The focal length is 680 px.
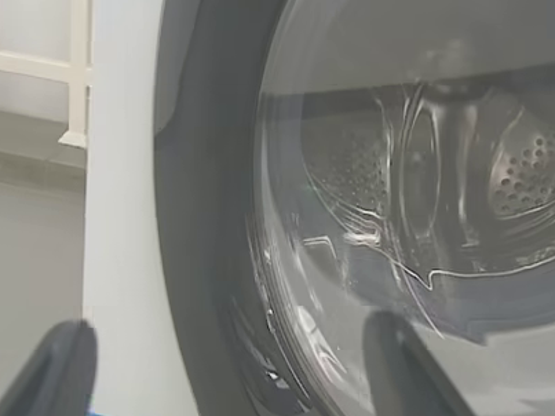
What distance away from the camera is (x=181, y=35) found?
457mm

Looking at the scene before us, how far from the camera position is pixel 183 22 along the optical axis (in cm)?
45.3

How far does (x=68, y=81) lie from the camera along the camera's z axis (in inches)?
58.68

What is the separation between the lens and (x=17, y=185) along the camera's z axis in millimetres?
1465

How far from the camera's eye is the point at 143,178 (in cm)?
52.7

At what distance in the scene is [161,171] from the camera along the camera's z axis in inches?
19.56

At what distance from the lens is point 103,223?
551 millimetres
